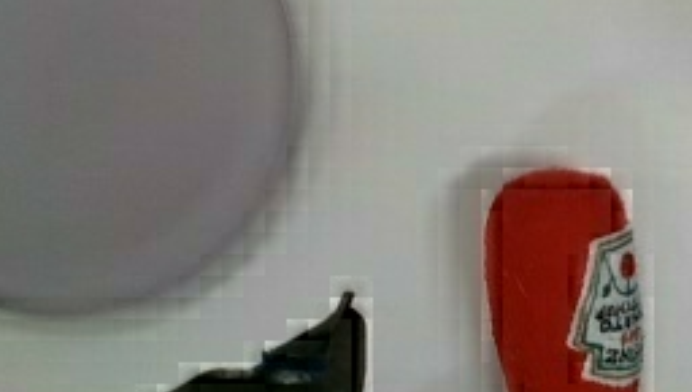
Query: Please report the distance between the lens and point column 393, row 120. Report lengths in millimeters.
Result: approximately 400mm
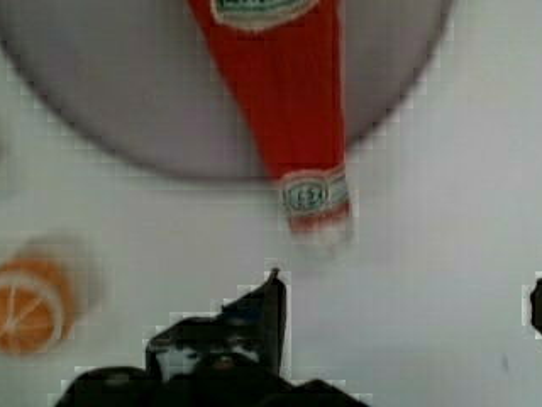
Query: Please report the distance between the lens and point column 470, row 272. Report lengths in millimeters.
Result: approximately 270mm
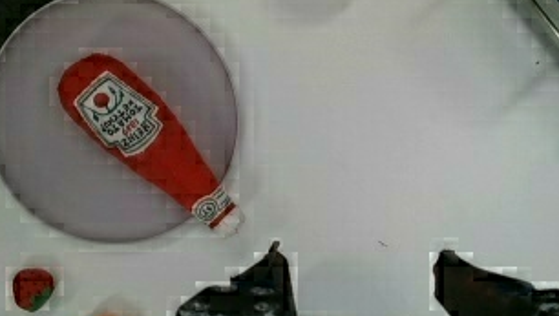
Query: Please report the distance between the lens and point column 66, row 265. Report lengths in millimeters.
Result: approximately 543mm
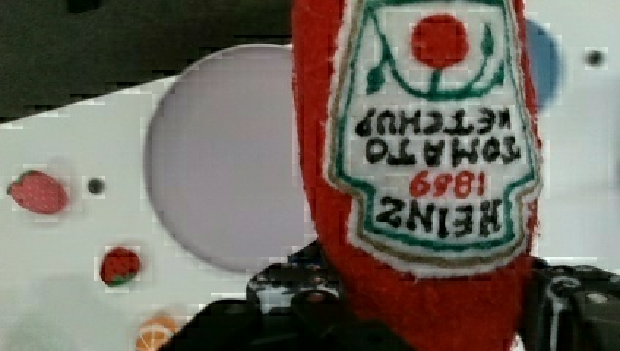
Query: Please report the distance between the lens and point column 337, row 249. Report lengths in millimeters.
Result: approximately 123mm
